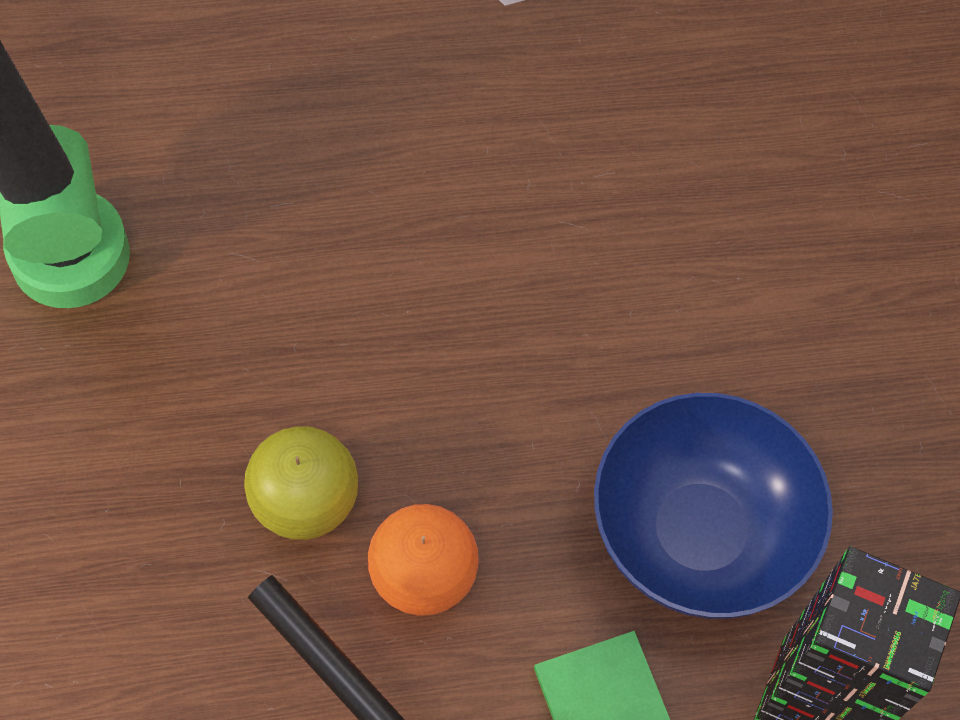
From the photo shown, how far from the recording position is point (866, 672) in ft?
3.25

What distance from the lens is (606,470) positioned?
47.33 inches

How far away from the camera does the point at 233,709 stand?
3.814ft

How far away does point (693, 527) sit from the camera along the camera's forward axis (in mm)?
1228

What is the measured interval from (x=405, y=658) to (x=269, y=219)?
0.38m

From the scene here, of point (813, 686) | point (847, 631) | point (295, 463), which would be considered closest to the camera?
point (847, 631)

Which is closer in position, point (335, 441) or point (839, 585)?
point (839, 585)

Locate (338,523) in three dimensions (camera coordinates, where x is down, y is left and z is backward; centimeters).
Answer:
(11.7, 10.1, -118.8)

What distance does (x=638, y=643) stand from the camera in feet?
3.88

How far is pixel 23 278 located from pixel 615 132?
1.609 feet

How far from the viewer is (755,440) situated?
4.044 ft

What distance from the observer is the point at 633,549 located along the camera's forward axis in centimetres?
120.9

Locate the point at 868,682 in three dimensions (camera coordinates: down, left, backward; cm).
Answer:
(19.5, -23.5, -100.5)

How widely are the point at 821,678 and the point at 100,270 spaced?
61.5cm

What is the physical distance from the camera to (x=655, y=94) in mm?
1397

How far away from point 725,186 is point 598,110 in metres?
0.12

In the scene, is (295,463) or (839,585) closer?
(839,585)
